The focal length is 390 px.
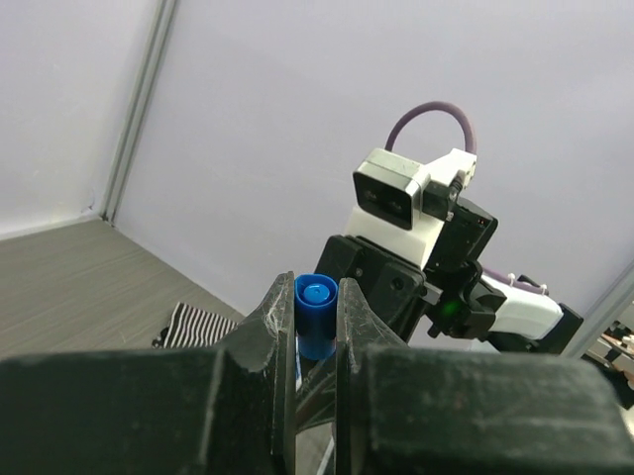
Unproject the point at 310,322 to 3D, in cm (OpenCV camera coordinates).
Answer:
(-0.2, 2.7, 12.6)

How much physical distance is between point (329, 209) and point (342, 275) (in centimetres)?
56.2

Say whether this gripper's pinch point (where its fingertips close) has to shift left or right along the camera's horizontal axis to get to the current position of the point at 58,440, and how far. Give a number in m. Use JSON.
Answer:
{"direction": "left", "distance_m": 0.018}

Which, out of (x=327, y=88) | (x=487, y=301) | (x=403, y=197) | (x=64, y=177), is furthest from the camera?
(x=64, y=177)

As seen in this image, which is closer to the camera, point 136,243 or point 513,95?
point 513,95

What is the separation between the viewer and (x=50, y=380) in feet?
0.11

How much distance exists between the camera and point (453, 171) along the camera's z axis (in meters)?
0.23

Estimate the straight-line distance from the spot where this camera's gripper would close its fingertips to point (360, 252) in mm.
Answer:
99

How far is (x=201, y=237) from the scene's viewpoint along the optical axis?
908mm

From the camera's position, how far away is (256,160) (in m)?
0.82

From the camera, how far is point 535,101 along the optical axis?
0.64 meters

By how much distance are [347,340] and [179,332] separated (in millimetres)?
670

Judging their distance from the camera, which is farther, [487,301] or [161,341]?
[161,341]

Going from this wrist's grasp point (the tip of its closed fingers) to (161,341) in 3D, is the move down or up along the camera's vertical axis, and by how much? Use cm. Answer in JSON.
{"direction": "down", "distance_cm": 16.0}

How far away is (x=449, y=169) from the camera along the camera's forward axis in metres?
0.23

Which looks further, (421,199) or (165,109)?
(165,109)

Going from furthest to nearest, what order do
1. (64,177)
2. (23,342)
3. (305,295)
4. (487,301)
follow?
1. (64,177)
2. (23,342)
3. (487,301)
4. (305,295)

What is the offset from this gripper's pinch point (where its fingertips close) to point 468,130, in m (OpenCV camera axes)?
(0.103, -0.090, 0.110)

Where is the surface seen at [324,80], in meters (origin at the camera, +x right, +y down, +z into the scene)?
(0.014, -0.305, 0.743)

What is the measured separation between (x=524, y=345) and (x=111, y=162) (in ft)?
3.00

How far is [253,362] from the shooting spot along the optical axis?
7.2cm

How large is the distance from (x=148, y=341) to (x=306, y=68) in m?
0.58

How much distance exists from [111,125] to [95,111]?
56 mm

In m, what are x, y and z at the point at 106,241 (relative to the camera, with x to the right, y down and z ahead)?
(-0.466, 0.005, 0.854)

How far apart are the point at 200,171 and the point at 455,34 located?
576 mm

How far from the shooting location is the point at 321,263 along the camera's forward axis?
249mm

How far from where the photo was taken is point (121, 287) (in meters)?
0.75
